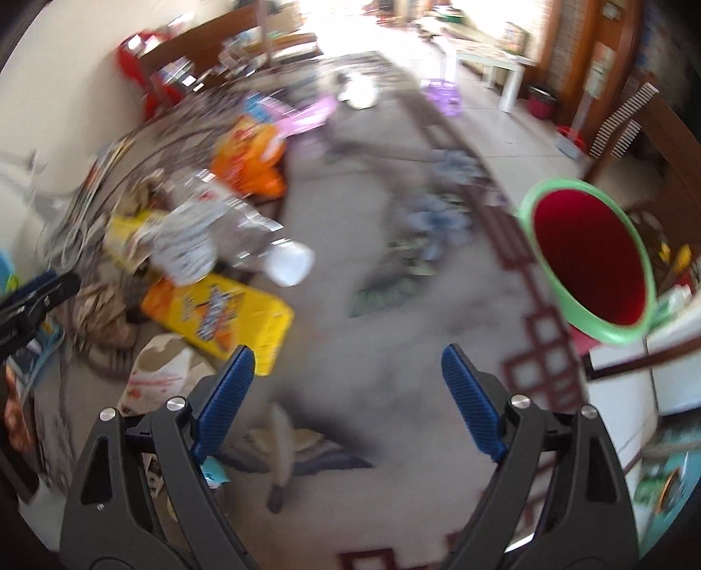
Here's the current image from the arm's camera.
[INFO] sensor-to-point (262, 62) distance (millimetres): 1455
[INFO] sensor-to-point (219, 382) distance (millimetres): 82
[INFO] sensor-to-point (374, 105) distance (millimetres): 352
